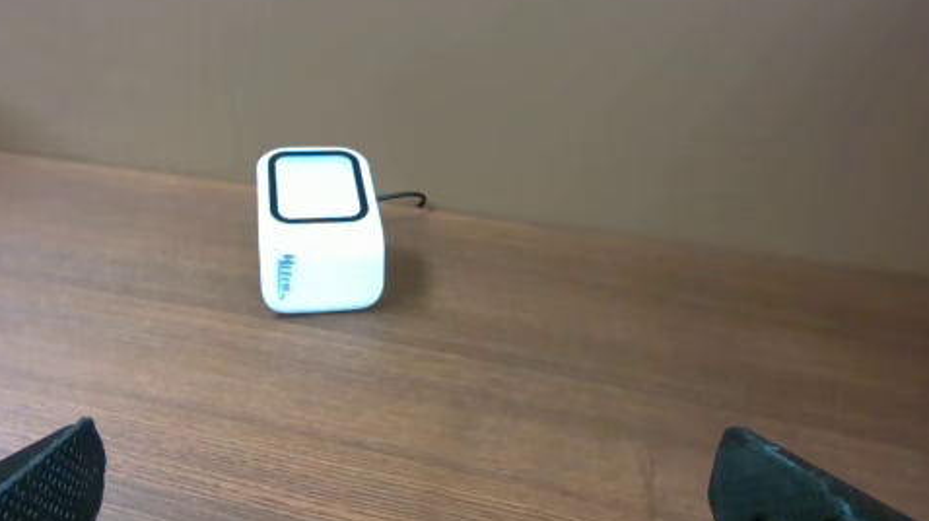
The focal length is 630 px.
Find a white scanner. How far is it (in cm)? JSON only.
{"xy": [321, 228], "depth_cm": 44.9}
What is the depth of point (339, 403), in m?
0.377
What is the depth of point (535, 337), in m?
0.450
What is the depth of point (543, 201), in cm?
62.1
